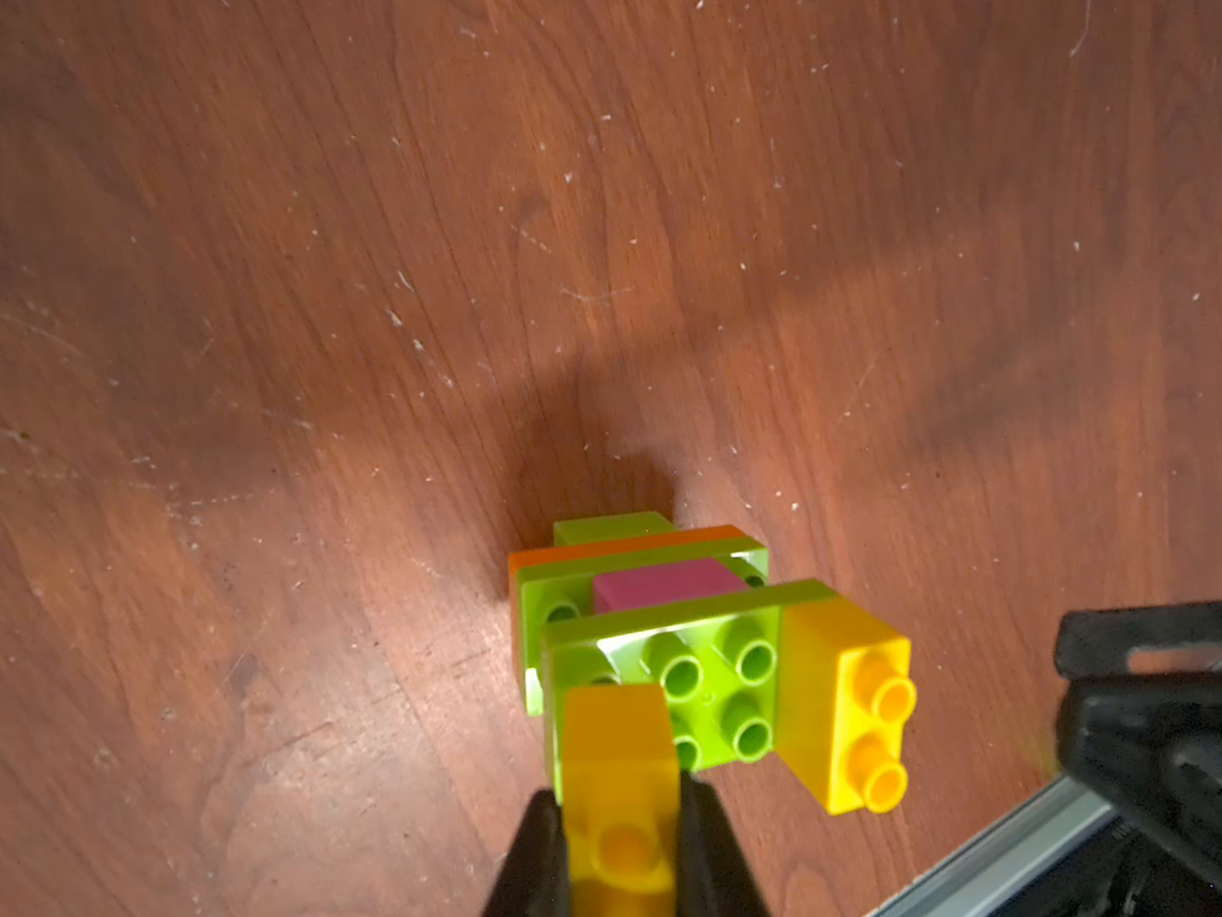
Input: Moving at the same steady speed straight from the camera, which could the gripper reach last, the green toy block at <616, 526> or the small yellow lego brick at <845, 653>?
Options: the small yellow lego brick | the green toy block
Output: the green toy block
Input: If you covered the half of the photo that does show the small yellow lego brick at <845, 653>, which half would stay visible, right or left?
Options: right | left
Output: left
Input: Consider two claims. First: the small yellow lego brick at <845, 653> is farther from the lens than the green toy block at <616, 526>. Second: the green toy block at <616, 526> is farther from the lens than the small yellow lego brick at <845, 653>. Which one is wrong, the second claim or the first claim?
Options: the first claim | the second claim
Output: the first claim
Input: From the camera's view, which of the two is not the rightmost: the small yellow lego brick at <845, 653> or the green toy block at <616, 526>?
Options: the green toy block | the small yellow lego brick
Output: the green toy block
